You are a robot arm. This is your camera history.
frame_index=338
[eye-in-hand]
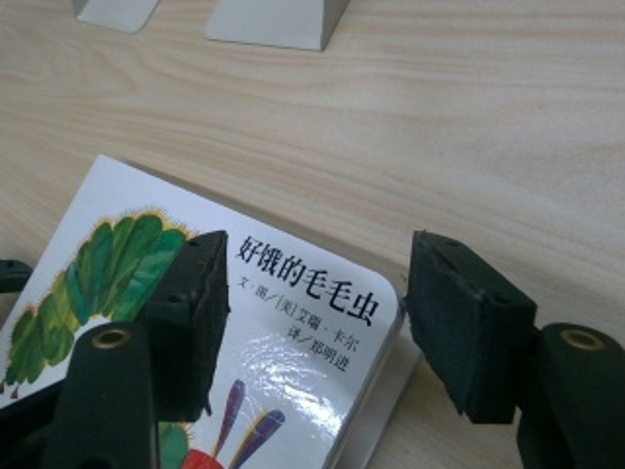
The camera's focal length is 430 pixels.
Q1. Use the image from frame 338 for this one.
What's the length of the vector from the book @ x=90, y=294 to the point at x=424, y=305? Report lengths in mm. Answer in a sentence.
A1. The 3D distance between the book @ x=90, y=294 and the point at x=424, y=305 comes to 151 millimetres.

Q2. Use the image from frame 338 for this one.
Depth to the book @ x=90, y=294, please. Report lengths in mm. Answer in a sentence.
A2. The book @ x=90, y=294 is at a depth of 181 millimetres.

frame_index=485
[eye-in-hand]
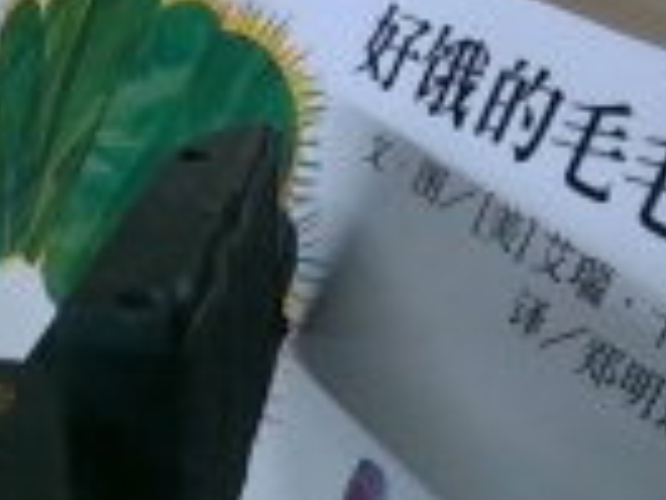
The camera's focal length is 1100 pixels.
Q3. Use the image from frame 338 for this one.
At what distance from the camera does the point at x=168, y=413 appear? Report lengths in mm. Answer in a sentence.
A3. The point at x=168, y=413 lies at roughly 73 millimetres from the camera.

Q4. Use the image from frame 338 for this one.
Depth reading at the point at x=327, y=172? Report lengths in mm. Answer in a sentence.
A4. By my estimate, the point at x=327, y=172 is 171 millimetres from the camera.

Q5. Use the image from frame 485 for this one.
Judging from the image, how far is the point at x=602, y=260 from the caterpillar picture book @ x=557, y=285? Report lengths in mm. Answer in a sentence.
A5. As the crow flies, the point at x=602, y=260 to the caterpillar picture book @ x=557, y=285 is 4 millimetres.

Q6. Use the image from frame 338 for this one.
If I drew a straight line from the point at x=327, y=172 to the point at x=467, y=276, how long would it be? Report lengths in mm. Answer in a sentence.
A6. In the real scene, the point at x=327, y=172 and the point at x=467, y=276 are separated by 100 millimetres, point to point.

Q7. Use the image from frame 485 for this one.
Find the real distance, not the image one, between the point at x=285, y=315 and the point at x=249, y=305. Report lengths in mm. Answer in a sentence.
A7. The distance separating the point at x=285, y=315 and the point at x=249, y=305 is roughly 16 millimetres.

